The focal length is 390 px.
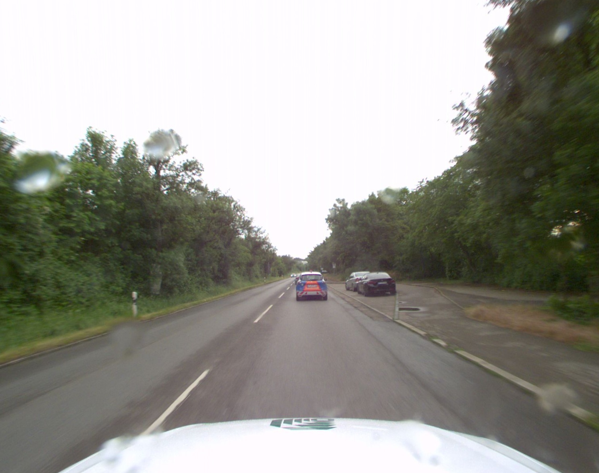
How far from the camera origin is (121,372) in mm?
6196

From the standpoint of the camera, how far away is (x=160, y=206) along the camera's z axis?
2154 cm

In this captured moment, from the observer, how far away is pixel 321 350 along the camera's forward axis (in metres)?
7.40

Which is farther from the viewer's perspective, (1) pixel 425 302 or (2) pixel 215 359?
(1) pixel 425 302

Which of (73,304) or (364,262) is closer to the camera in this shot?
(73,304)

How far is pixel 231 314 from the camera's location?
15.3 metres

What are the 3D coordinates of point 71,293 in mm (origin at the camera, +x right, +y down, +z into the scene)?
(-9284, 2297, 15661)

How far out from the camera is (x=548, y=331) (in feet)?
26.4

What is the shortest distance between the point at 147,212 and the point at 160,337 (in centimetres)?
1429

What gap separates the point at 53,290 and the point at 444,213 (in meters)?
27.7

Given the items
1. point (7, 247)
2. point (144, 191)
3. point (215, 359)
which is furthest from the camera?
point (144, 191)

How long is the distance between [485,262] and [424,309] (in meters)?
22.7

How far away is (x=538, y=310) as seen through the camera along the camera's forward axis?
1254 cm

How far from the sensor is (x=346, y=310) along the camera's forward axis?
50.1 ft

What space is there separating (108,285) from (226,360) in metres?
15.3

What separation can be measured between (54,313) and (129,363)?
951cm

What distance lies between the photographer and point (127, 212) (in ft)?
69.4

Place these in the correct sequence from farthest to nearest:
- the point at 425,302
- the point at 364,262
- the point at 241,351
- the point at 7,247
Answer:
the point at 364,262
the point at 425,302
the point at 7,247
the point at 241,351

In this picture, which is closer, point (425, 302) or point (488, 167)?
point (488, 167)

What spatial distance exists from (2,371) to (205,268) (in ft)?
87.5

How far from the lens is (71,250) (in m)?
18.2

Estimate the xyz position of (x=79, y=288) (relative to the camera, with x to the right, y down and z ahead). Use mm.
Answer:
(-9343, 2211, 16351)

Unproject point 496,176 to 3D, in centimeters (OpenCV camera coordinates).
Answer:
(565, -168, 1145)
